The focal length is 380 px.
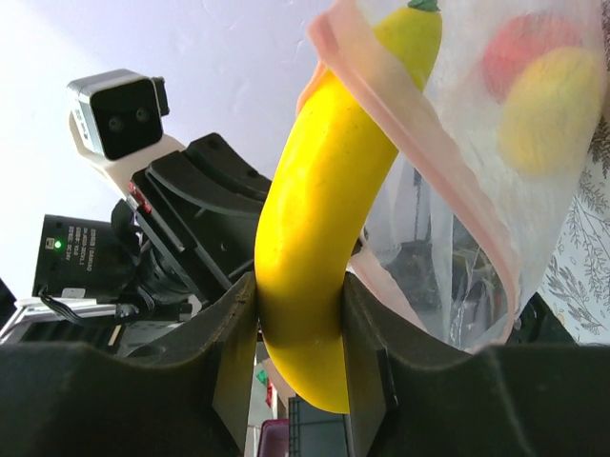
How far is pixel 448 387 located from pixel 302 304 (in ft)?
0.265

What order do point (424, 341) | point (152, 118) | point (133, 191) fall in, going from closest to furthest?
point (424, 341) → point (133, 191) → point (152, 118)

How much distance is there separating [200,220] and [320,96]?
0.130 meters

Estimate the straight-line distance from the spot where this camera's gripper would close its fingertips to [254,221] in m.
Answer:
0.061

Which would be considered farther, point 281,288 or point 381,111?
point 281,288

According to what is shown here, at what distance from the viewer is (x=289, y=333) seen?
128 millimetres

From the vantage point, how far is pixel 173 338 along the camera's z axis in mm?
82

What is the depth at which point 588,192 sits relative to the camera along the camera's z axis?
0.285 meters

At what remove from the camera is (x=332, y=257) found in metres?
0.119

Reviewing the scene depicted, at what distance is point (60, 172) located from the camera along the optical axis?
2.186ft

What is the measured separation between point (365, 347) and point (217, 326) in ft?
0.117

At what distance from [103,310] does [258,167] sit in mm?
450

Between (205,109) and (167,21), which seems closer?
(167,21)

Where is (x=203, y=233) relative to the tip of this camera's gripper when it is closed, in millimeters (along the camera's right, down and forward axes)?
(-56, -19, 62)

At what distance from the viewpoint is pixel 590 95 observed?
0.262m

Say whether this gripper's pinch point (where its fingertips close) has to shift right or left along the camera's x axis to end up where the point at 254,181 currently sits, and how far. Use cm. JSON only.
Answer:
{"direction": "left", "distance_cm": 2.7}

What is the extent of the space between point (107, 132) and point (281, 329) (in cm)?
15.9

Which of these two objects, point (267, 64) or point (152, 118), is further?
point (267, 64)

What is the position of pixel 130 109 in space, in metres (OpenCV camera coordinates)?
(-0.102, -0.071, 0.216)

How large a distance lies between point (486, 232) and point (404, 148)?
0.190 ft

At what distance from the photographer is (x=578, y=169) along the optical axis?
281 mm

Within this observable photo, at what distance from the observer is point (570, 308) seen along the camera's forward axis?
1.053ft

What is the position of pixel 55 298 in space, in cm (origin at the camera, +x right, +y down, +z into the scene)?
(-18.3, 4.8, 27.2)

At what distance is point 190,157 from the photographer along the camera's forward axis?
0.719 ft

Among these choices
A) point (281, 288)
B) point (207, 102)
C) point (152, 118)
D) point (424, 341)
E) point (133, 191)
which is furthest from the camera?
point (207, 102)

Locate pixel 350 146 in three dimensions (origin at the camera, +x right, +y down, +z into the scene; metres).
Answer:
(0.012, -0.024, 0.104)

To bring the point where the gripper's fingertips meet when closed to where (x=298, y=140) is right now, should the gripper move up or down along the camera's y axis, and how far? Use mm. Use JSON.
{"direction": "up", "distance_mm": 46}
